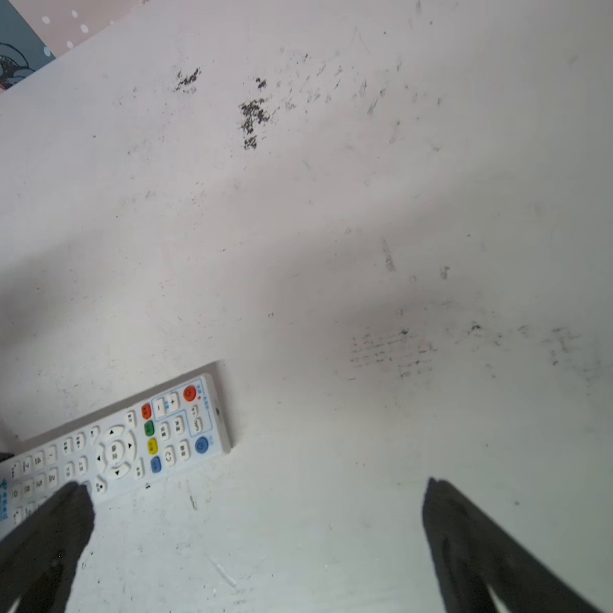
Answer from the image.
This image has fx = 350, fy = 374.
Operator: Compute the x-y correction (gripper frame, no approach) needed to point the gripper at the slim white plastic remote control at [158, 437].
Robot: left by 6.3 cm, down by 9.0 cm
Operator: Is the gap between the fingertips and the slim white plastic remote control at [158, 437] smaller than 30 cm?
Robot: yes
